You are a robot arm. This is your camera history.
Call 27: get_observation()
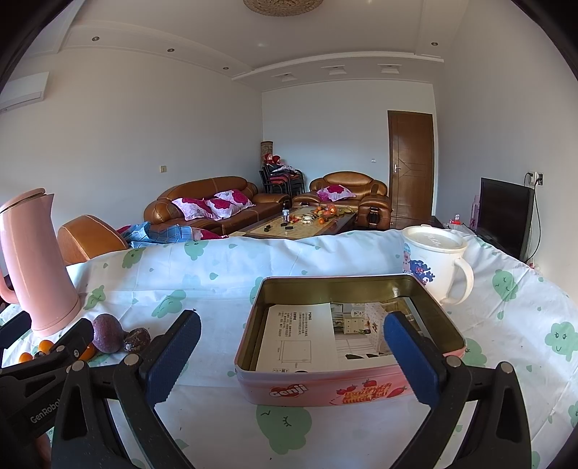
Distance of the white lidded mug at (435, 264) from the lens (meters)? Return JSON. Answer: {"result_m": 0.23}
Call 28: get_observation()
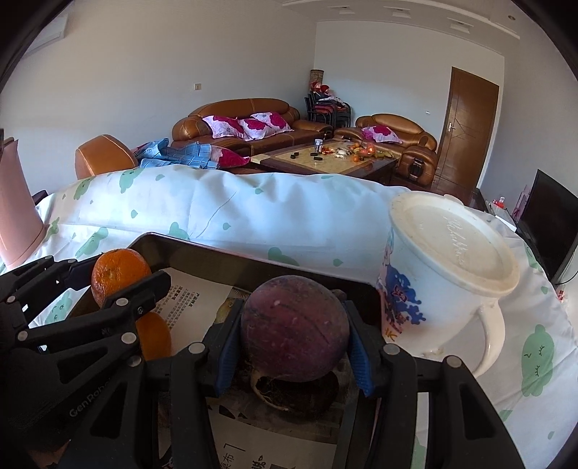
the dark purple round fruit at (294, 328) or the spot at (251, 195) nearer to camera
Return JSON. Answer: {"result": "dark purple round fruit at (294, 328)"}
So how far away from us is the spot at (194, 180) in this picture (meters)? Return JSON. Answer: {"result_m": 0.23}
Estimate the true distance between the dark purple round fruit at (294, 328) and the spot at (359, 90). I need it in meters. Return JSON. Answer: {"result_m": 4.39}
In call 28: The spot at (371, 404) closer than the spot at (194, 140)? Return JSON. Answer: {"result": true}
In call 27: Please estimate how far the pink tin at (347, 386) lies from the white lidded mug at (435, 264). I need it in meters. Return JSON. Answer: {"result_m": 0.18}
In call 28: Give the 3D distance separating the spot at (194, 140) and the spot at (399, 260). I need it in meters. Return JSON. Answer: {"result_m": 2.37}
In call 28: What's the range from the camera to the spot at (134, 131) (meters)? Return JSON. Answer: {"result_m": 1.71}
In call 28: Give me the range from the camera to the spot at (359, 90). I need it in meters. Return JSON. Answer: {"result_m": 3.13}
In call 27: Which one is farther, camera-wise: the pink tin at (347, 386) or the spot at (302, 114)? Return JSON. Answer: {"result": "spot at (302, 114)"}
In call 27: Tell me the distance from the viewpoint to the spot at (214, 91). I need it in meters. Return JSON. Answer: {"result_m": 2.89}
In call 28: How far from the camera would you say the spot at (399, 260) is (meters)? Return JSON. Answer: {"result_m": 0.11}
